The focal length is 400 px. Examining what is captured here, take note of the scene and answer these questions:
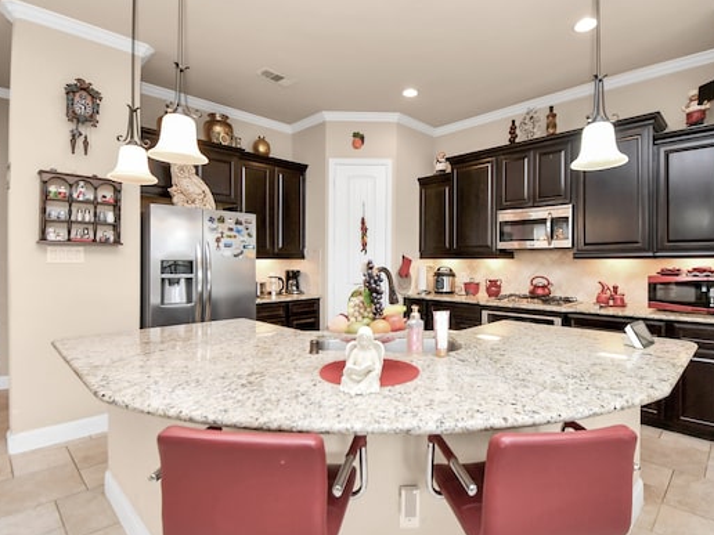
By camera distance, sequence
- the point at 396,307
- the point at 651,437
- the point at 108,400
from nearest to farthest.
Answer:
1. the point at 108,400
2. the point at 396,307
3. the point at 651,437

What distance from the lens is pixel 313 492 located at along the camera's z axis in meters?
0.90

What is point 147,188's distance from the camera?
3.60 meters

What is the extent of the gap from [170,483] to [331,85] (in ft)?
12.0

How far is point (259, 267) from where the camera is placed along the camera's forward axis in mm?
4833

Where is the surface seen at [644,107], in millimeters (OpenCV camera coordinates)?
(2602, -1452, 3343)

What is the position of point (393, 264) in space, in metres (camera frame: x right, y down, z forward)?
(0.44, -0.03, 4.59)

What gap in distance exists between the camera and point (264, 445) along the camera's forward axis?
2.87ft

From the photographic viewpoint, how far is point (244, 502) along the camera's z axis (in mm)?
925

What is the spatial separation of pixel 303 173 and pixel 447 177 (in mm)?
1738

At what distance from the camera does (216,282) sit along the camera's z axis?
11.8ft

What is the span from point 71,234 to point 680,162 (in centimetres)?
451

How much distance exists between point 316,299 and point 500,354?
3.17m

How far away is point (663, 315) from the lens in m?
2.75

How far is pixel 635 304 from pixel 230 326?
335 cm

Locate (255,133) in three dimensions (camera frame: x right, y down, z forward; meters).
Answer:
(-1.20, -1.61, 4.81)

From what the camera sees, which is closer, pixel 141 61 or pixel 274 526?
pixel 274 526

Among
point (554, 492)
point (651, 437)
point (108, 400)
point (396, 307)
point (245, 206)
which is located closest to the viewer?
point (554, 492)

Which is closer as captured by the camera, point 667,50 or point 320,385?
point 320,385

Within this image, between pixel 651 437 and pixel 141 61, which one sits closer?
pixel 651 437

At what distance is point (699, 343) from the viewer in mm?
2610

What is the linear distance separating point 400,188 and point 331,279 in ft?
4.39

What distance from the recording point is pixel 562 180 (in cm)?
348
